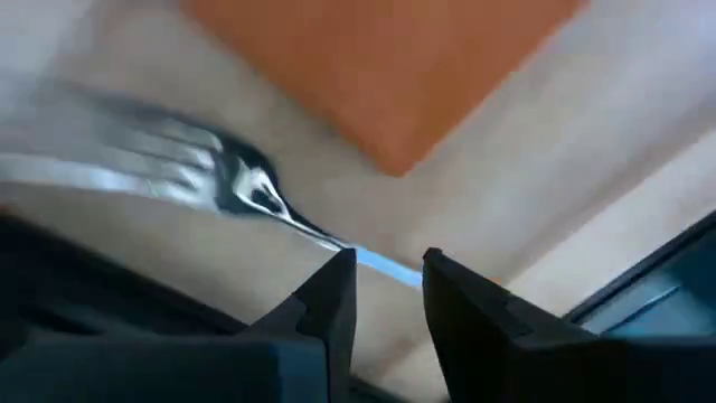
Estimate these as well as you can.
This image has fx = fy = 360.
Depth reading at the fork located at (242,191)?
=> Around 0.118m.
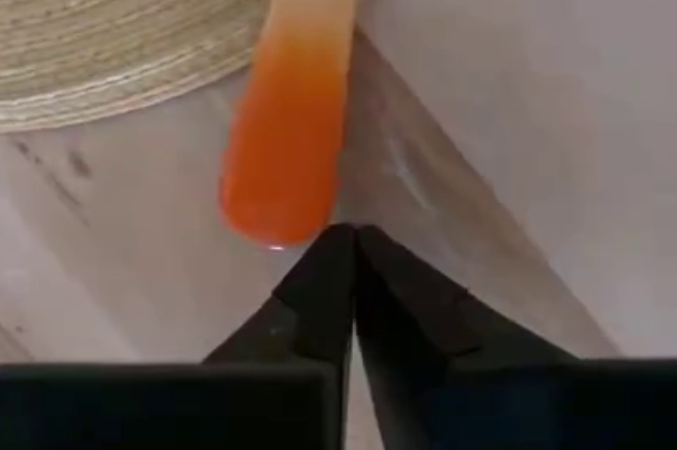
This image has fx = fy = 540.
Depth reading at the orange handle located at (295,107)?
=> Around 0.087m.
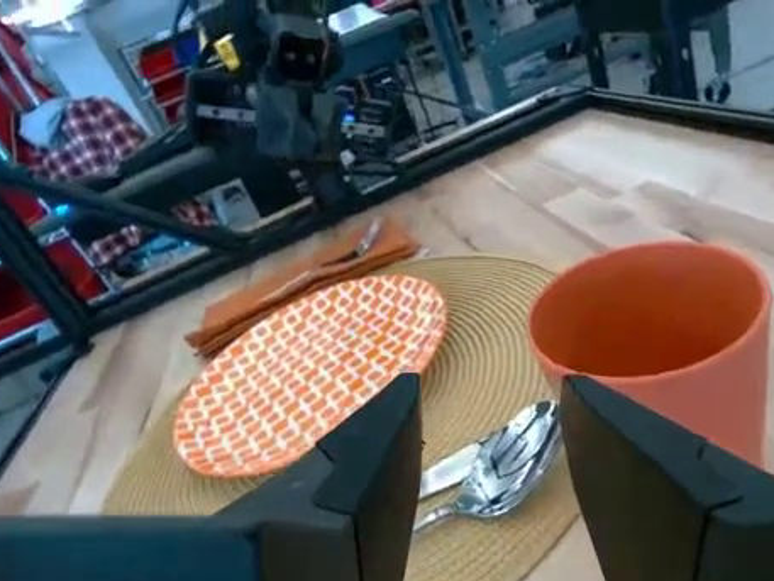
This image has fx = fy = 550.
Depth reading at the cup located at (673,381)?
=> Around 0.158m.
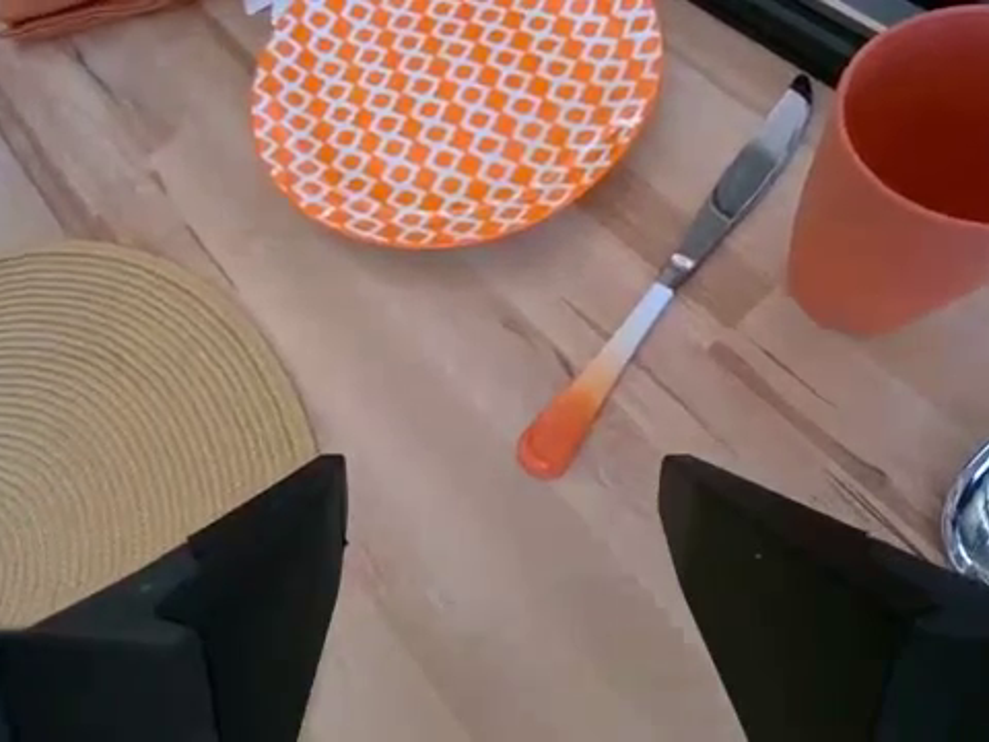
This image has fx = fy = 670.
Depth reading at the knife located at (680,268)?
=> Around 0.295m.
